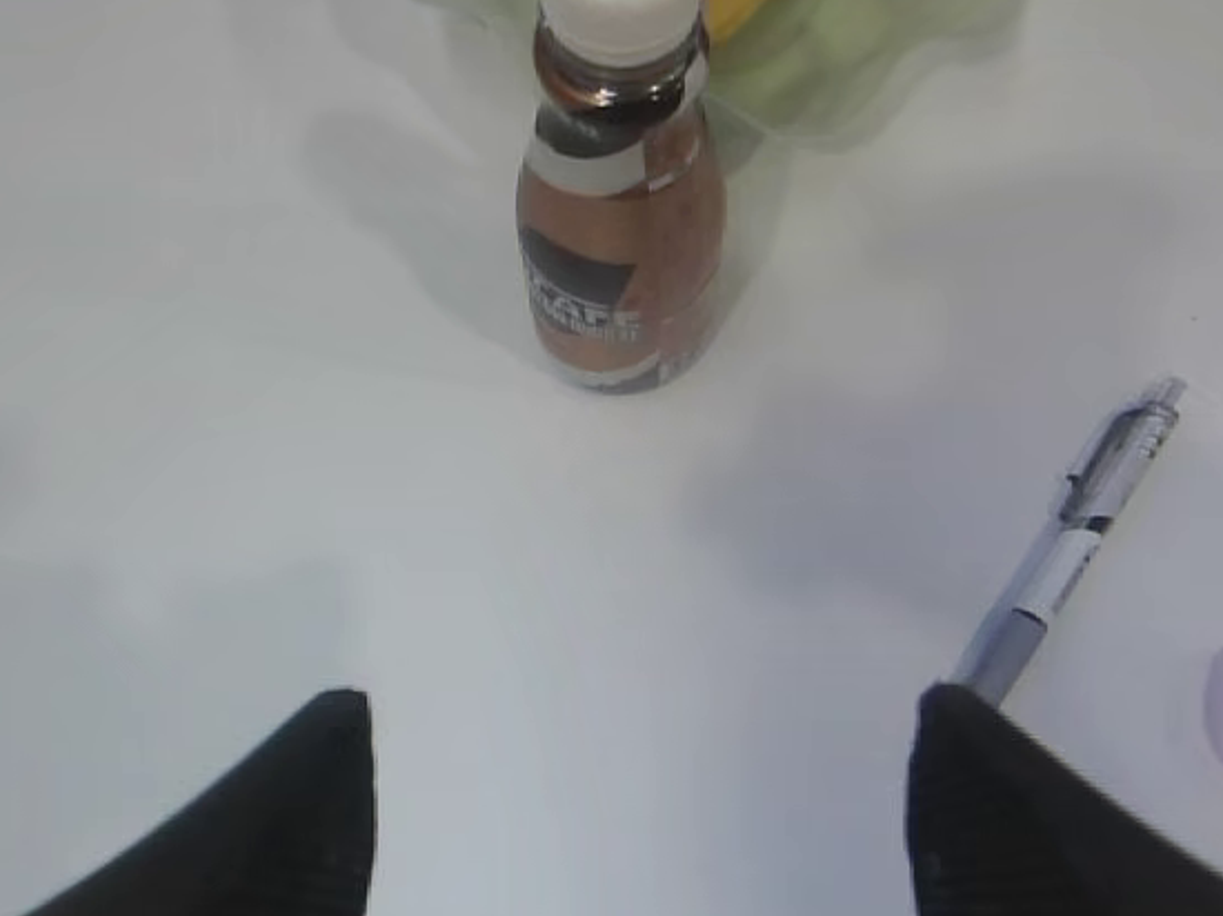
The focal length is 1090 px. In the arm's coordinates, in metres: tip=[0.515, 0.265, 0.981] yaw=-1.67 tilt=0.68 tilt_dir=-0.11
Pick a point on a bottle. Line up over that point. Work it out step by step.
Bottle: at (621, 225)
Going straight down, the gripper lands at: (623, 808)
Gap right in the image ≈ -0.003 m
Gap up in the image ≈ 0.133 m
Image right, in the arm's axes = (cos(yaw), sin(yaw)) = (cos(-1.67), sin(-1.67)) = (-0.099, -0.995)
Image up, in the arm's axes = (-sin(yaw), cos(yaw)) = (0.995, -0.099)
Move = gap right × image right + gap up × image up = -0.003 × (-0.099, -0.995) + 0.133 × (0.995, -0.099) = (0.133, -0.010) m
New position = tip + move = (0.515, 0.265) + (0.133, -0.010) = (0.648, 0.255) m
Length of the move = √(0.133² + (-0.010)²) = 0.133 m
Already lined up (within 0.02 m)? 0.133 ≥ 0.02, so no
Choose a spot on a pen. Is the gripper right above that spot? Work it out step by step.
Pen: at (1068, 554)
Going straight down, the gripper lands at: (623, 808)
Gap right in the image ≈ 0.133 m
Gap up in the image ≈ 0.076 m
Image right, in the arm's axes = (cos(yaw), sin(yaw)) = (cos(-1.67), sin(-1.67)) = (-0.099, -0.995)
Image up, in the arm's axes = (-sin(yaw), cos(yaw)) = (0.995, -0.099)
Move = gap right × image right + gap up × image up = 0.133 × (-0.099, -0.995) + 0.076 × (0.995, -0.099) = (0.062, -0.140) m
New position = tip + move = (0.515, 0.265) + (0.062, -0.140) = (0.577, 0.125) m
Length of the move = √(0.062² + (-0.140)²) = 0.153 m
Lined up (within 0.02 m)? 0.153 ≥ 0.02, so no
